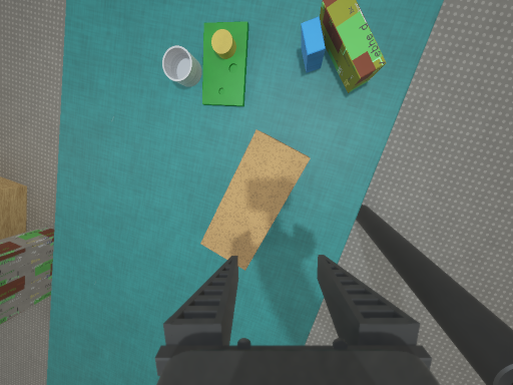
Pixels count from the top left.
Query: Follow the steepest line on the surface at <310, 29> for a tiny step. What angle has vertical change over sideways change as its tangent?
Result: Approximately 0°
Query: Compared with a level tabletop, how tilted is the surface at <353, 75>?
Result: Approximately 89°
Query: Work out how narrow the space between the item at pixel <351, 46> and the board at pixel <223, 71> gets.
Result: Approximately 4 in
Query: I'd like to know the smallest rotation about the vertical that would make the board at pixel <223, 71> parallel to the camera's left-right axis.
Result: Approximately 86°
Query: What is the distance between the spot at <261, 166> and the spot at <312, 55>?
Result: Approximately 6 in
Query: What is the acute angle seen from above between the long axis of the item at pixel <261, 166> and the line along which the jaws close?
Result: Approximately 61°
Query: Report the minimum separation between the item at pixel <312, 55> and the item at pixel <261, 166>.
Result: Approximately 4 in
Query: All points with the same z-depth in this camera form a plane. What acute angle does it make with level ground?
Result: Approximately 16°
